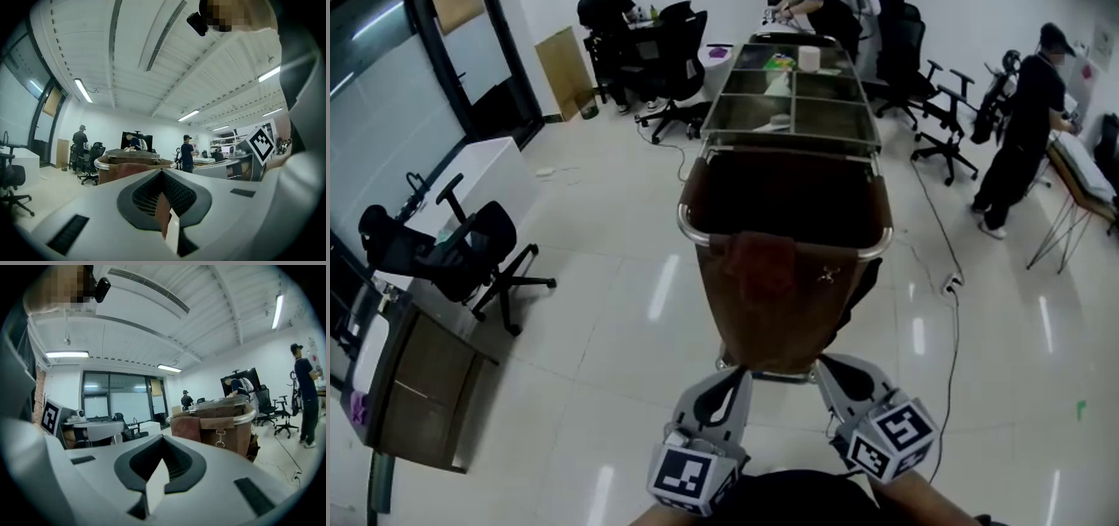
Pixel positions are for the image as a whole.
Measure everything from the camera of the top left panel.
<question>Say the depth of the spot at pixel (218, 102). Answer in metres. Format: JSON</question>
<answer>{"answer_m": 2.61}</answer>
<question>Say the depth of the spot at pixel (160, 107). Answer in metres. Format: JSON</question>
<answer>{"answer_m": 3.07}</answer>
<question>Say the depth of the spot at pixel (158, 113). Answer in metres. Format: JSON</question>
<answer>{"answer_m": 4.08}</answer>
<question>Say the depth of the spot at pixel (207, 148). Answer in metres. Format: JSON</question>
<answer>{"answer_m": 5.50}</answer>
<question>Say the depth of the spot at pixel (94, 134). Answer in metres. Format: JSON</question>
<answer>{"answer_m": 2.63}</answer>
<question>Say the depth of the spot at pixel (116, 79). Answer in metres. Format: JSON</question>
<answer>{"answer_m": 1.84}</answer>
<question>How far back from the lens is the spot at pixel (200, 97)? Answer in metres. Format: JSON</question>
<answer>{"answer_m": 2.62}</answer>
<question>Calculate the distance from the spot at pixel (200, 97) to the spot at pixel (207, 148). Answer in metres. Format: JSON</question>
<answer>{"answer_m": 4.40}</answer>
